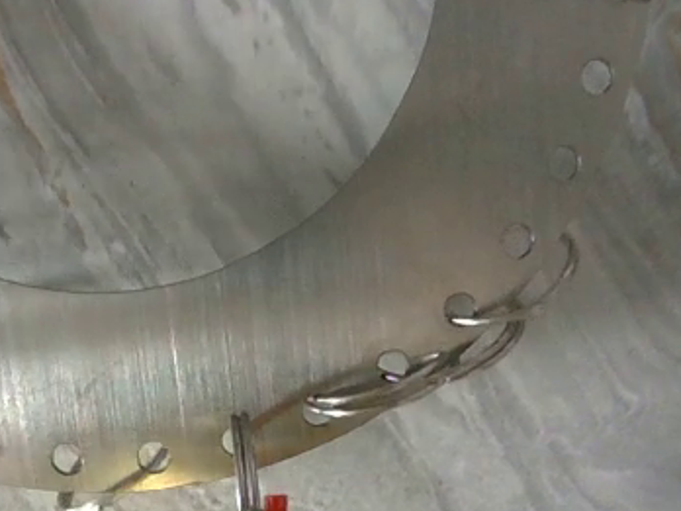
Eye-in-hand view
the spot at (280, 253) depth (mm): 107
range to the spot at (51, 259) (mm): 111
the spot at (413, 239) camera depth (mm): 108
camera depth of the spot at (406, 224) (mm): 108
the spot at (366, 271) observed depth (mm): 107
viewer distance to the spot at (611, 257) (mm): 121
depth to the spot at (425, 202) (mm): 108
